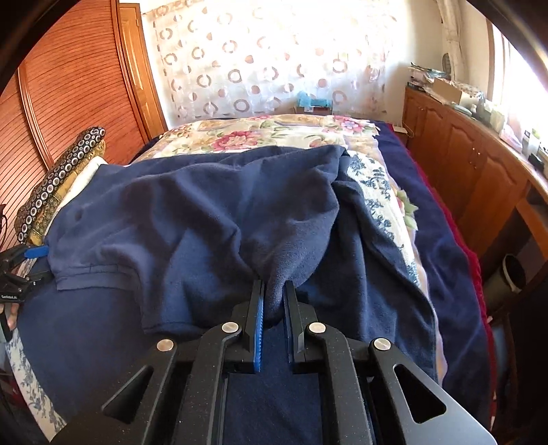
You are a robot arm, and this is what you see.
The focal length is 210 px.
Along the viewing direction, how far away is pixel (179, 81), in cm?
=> 153.3
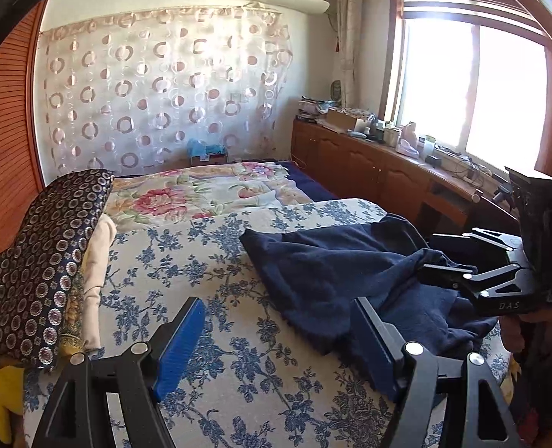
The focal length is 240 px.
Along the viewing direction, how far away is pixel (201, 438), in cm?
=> 12.7
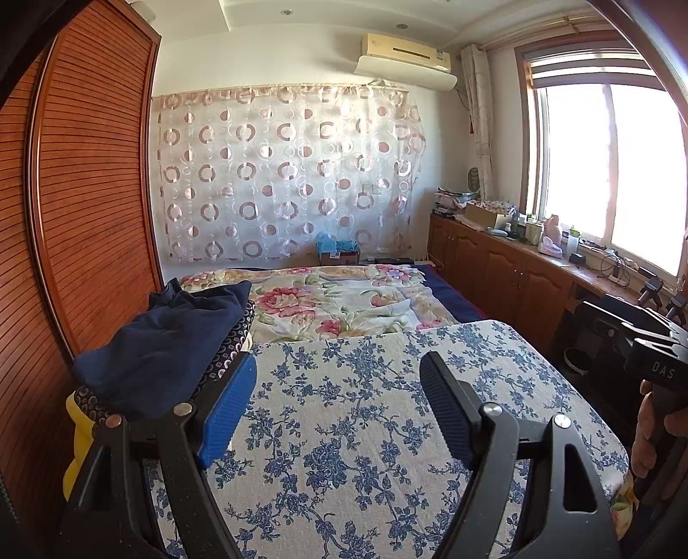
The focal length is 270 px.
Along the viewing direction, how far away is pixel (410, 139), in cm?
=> 190.7
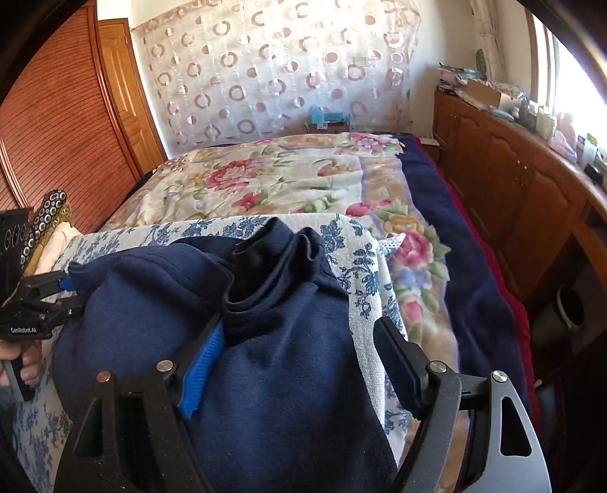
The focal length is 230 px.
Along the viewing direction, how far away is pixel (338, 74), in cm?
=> 135.7
